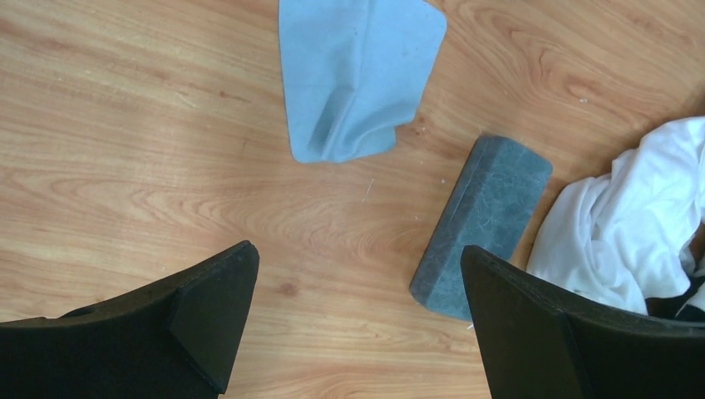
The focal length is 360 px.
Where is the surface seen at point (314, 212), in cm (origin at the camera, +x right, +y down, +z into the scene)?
(-3.5, 0.7, 28.6)

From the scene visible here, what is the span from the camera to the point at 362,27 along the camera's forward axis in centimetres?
25.9

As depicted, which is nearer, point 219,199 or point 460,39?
point 219,199

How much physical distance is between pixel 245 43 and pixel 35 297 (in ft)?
0.72

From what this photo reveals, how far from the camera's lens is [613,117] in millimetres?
368

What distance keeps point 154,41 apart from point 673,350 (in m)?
0.27

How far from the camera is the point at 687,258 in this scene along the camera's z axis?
1.482ft

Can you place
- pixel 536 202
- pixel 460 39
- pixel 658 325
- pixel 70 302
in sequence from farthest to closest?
pixel 536 202 > pixel 460 39 > pixel 70 302 > pixel 658 325

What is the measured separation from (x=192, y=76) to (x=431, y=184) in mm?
202

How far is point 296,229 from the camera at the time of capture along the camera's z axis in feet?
0.93

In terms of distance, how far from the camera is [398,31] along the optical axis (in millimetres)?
270

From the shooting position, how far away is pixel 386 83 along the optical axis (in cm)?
27.6

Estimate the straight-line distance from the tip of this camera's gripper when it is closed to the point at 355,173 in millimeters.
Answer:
146

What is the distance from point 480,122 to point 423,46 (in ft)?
0.28

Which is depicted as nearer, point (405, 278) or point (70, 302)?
point (70, 302)

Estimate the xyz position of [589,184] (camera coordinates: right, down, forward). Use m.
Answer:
(0.228, -0.018, 0.352)

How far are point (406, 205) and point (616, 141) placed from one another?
252mm

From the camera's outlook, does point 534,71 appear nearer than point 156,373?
No

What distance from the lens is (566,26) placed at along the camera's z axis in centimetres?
32.0

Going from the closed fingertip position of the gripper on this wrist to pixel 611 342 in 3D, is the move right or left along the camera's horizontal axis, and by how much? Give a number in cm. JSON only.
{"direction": "right", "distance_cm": 4.3}

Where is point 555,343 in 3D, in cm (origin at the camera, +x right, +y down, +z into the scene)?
(4.2, 3.0, 7.6)

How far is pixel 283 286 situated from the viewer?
293mm

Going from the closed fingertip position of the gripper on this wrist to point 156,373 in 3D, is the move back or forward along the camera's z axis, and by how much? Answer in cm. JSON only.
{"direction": "back", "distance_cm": 7.3}

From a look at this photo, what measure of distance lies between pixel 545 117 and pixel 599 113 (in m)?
0.07

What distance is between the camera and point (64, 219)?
22.9 centimetres

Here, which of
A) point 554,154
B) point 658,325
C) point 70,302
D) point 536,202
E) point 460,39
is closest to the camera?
point 658,325

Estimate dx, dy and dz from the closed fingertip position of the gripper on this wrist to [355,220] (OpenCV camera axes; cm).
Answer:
(-0.2, -0.4, 15.0)
